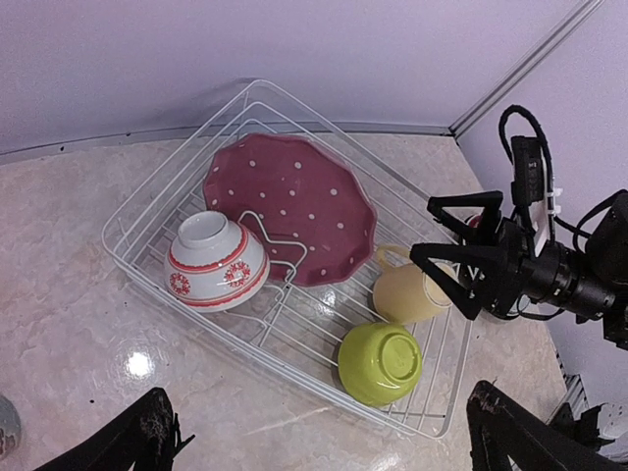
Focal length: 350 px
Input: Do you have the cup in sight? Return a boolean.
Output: True
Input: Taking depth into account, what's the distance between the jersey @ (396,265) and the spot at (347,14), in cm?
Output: Jersey not found.
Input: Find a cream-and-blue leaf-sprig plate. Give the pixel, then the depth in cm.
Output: No cream-and-blue leaf-sprig plate in this image.
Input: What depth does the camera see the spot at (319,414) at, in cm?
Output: 38.6
